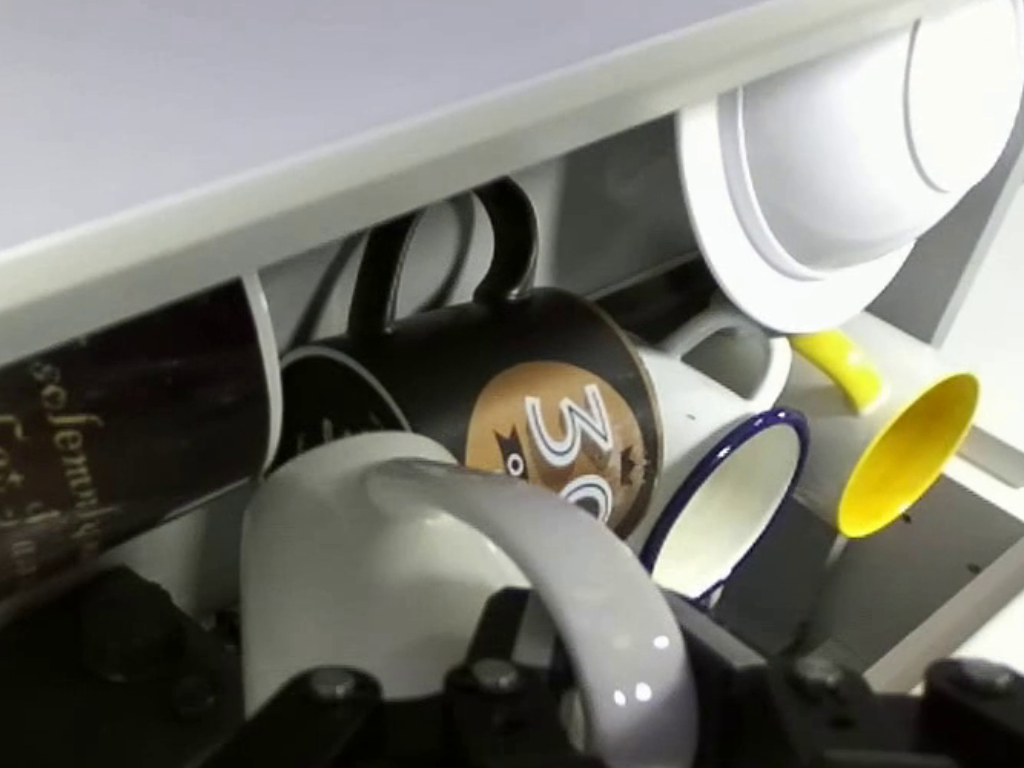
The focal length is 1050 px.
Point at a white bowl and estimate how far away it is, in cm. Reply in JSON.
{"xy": [832, 154], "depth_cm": 31.9}
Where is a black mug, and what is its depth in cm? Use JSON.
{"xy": [505, 372], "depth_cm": 28.3}
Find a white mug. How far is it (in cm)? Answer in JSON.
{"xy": [389, 533], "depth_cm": 19.1}
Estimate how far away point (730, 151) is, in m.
0.328
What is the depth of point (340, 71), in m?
0.129
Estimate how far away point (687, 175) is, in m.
0.324
